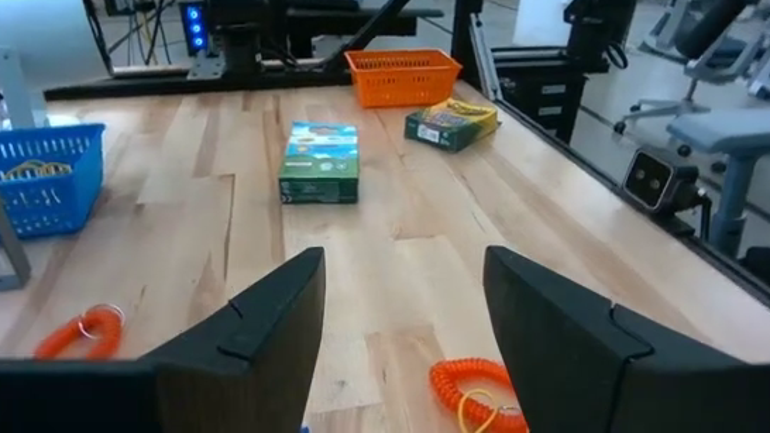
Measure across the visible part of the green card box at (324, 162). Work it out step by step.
True span ≈ 7.2 cm
Opposite edges: (282, 162), (358, 162)
Apparent span = 358 - 282 = 76 px
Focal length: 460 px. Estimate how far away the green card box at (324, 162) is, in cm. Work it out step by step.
Depth = focal length × true span / apparent span = 460 × 7.2 / 76 = 43.6 cm
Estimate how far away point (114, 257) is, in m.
0.35
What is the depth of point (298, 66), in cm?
76.3
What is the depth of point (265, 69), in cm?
75.0
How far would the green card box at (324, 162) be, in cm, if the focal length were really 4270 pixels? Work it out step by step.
Depth = focal length × true span / apparent span = 4270 × 7.2 / 76 = 404.5 cm
